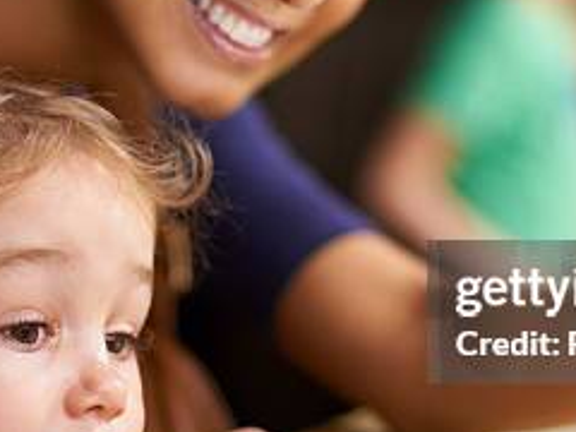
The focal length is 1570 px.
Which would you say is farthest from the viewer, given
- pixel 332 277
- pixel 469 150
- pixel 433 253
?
pixel 469 150

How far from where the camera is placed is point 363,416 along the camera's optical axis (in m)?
1.00

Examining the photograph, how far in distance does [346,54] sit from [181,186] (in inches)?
90.5

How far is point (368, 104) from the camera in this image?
3075 mm

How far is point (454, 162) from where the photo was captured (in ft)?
7.06

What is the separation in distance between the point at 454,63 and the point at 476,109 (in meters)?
0.07

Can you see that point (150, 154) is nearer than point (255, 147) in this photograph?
Yes

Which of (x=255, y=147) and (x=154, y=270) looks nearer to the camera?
(x=154, y=270)

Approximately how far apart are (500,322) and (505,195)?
136cm

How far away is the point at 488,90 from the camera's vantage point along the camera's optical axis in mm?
2151

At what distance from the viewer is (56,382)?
671 mm

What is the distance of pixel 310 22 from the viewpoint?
86 centimetres

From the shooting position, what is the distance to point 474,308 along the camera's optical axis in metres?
0.87

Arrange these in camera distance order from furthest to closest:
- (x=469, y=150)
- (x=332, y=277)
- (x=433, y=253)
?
(x=469, y=150)
(x=332, y=277)
(x=433, y=253)

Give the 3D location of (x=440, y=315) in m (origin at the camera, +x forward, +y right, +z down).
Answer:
(0.91, 0.09, 0.06)

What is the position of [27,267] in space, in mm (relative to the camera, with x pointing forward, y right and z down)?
(679, -113, 22)

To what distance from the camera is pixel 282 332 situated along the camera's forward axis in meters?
1.12

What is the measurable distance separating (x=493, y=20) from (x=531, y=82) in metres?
0.11

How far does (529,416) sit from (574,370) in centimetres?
6

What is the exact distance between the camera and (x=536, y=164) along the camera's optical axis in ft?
7.20

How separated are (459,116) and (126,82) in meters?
1.30

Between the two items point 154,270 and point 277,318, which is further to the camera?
point 277,318

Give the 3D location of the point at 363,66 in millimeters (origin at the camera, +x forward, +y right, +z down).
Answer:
(3087, 150, -297)
